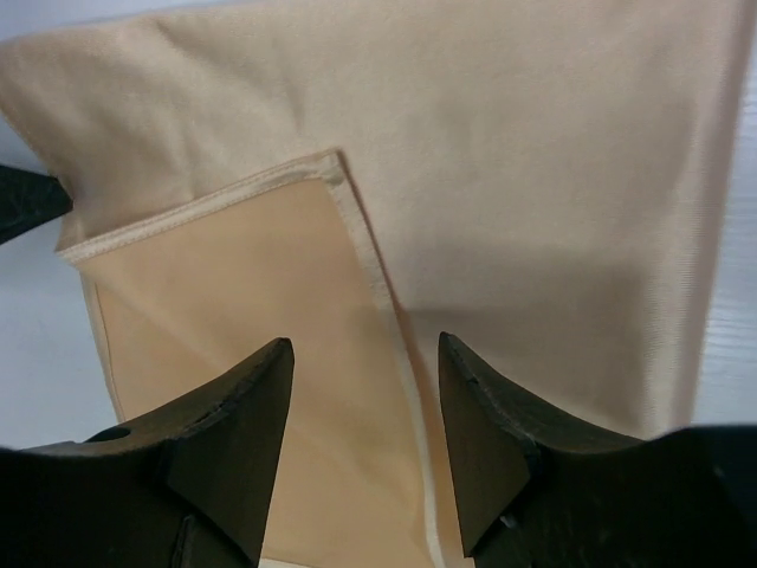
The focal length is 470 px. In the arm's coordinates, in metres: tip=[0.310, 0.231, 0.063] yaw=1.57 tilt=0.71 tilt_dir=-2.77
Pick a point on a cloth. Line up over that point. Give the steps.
Cloth: at (535, 148)
Where the gripper would land: (394, 318)
Offset right in the picture ≈ 0.048 m
Offset up in the picture ≈ 0.061 m
Picture right, in the arm's axes = (cos(yaw), sin(yaw)) = (cos(1.57), sin(1.57)) = (0.001, 1.000)
Picture up, in the arm's axes = (-sin(yaw), cos(yaw)) = (-1.000, 0.001)
Move = offset right × picture right + offset up × picture up = 0.048 × (0.001, 1.000) + 0.061 × (-1.000, 0.001) = (-0.061, 0.048) m
New position = tip + move = (0.310, 0.231) + (-0.061, 0.048) = (0.249, 0.279) m
Length of the move = √((-0.061)² + 0.048²) = 0.078 m
Lined up already (within 0.02 m)? 0.078 ≥ 0.02, so no
